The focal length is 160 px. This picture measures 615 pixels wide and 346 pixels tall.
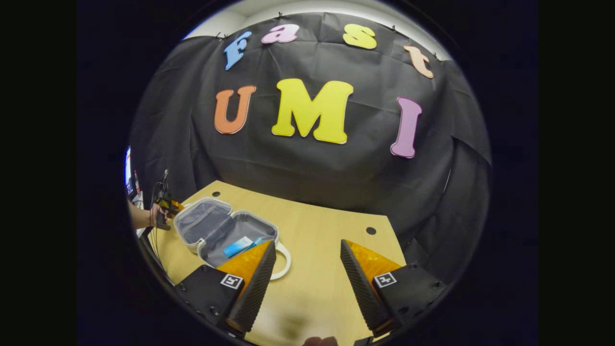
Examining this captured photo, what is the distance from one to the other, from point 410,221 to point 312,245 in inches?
28.49

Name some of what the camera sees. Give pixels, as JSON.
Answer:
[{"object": "blue skin care product", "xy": [239, 247]}, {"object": "suitcase", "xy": [225, 231]}]

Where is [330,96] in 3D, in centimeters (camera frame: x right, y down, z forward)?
(12.8, -48.4, 62.1)

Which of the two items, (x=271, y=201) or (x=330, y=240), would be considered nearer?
(x=330, y=240)

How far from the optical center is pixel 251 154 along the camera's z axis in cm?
83.8

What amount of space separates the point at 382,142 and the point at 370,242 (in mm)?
518

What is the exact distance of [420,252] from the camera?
840mm

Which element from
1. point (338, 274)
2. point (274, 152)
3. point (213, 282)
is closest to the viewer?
point (213, 282)

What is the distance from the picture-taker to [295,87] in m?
0.63

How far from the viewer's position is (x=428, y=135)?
1.933 ft

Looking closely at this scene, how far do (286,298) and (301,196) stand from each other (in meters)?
0.63

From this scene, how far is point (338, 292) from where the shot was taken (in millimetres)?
367

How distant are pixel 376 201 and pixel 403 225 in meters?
0.32

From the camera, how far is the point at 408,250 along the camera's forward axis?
37.77 inches

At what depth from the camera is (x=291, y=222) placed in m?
0.69

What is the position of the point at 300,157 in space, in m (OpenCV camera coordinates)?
(-0.014, -0.170, 0.780)

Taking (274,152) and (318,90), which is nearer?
(318,90)

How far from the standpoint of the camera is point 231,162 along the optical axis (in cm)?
88.7
